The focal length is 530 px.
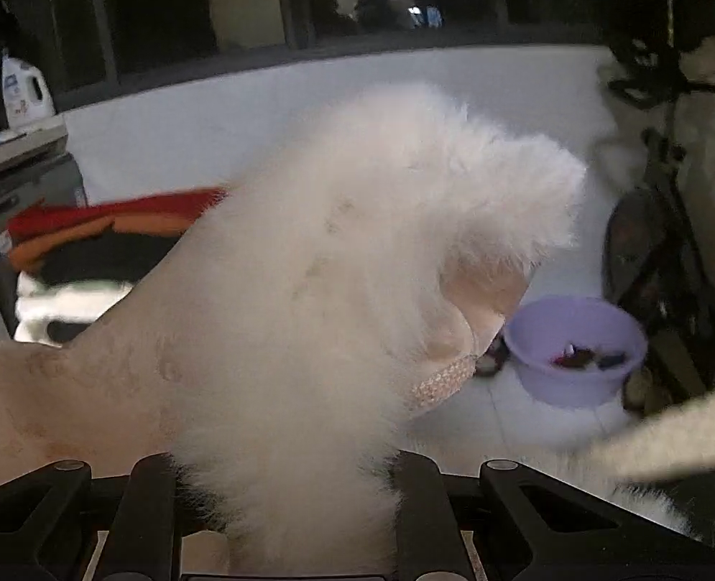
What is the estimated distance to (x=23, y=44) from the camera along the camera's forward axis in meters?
1.702

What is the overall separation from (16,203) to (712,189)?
7.542 ft

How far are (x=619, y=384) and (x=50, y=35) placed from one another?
241.8 cm

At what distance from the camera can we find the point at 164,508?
0.233ft

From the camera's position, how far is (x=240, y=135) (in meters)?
1.850

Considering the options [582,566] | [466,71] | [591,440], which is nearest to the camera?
[582,566]

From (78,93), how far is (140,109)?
328mm

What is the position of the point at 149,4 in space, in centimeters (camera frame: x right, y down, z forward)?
(-75.1, -108.9, 171.5)

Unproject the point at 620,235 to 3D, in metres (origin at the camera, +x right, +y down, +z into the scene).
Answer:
(0.906, -0.187, 1.686)

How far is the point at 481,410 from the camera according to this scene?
1.567 m

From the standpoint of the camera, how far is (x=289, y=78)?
176.5cm

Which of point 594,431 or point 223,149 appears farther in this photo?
point 223,149

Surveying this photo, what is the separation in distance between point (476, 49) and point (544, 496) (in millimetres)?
1881

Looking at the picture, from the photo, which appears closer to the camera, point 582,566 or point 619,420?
point 582,566

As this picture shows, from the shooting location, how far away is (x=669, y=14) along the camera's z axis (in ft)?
5.227

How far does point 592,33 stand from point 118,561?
2128 millimetres

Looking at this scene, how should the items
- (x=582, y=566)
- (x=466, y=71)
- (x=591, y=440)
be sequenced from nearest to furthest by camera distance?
(x=582, y=566) < (x=591, y=440) < (x=466, y=71)

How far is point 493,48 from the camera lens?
1703mm

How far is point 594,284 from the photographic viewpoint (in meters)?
2.061

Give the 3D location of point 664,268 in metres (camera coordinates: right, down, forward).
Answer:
(0.938, -0.070, 1.447)

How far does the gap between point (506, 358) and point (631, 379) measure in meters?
0.421

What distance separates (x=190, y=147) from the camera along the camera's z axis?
1.869 meters

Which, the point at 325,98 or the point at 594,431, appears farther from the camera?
the point at 325,98
